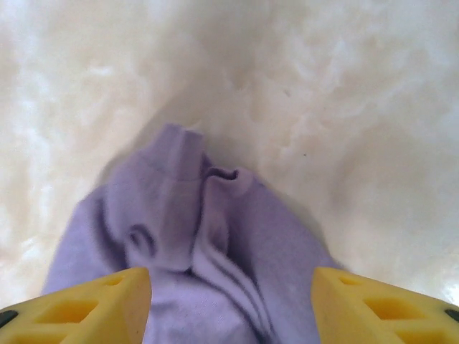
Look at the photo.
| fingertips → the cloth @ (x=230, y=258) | 33 mm |
